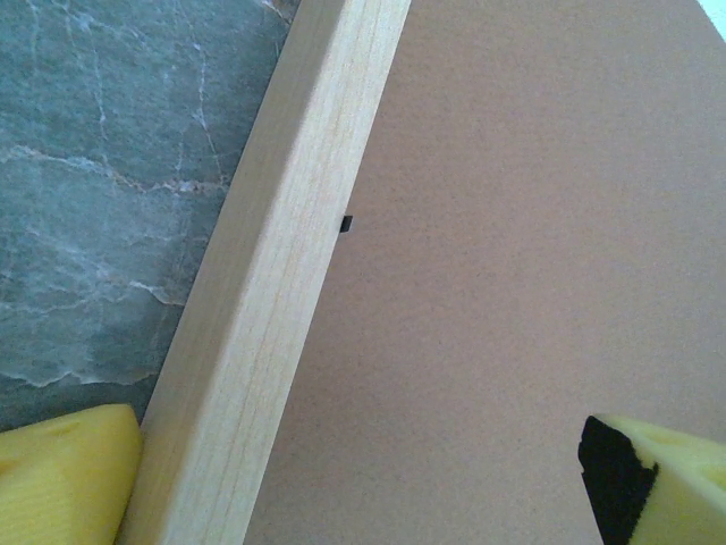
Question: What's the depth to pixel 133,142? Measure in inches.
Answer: 3.8 in

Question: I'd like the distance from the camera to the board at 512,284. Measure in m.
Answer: 0.194 m

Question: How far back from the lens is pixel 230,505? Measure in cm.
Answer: 8.9 cm

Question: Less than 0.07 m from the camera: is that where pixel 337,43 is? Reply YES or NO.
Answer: NO

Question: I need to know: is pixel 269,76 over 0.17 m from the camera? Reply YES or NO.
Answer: NO

